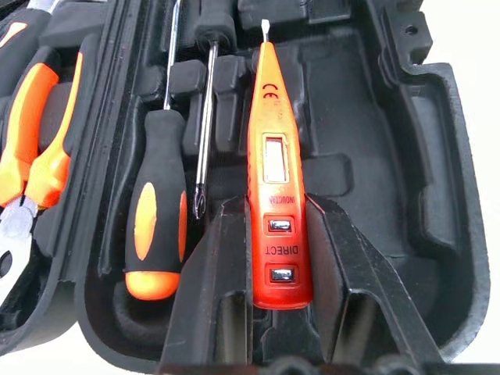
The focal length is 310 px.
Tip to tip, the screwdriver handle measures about 0.085 metres.
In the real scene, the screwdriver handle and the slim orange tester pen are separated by 0.056 metres, point to point.
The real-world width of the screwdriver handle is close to 0.022 metres.
